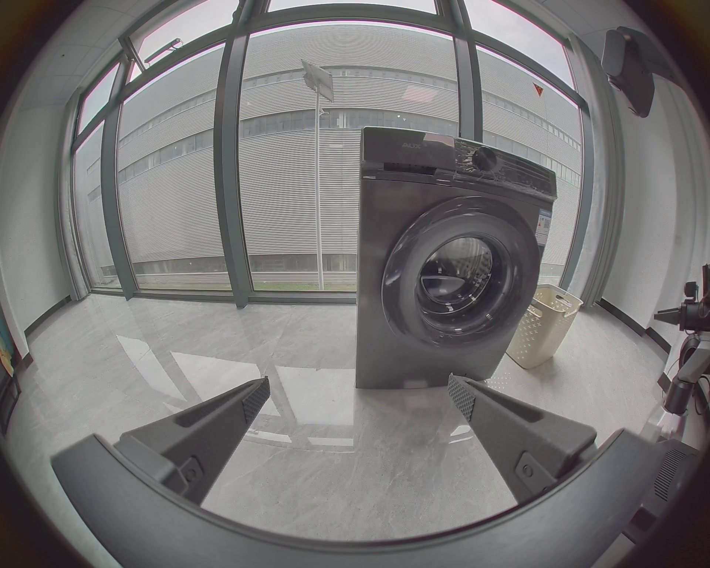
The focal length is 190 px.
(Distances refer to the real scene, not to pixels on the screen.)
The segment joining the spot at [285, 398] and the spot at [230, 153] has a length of 1.348 meters.
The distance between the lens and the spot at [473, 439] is 0.472 meters.
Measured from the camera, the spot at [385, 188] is 0.403 meters away.
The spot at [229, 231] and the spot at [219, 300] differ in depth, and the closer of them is the spot at [229, 231].
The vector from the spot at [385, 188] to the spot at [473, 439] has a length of 0.823 meters.
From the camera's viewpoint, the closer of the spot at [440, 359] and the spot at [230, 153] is the spot at [440, 359].
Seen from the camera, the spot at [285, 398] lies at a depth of 0.641 meters.
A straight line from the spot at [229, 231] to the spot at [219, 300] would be 0.592 meters long.
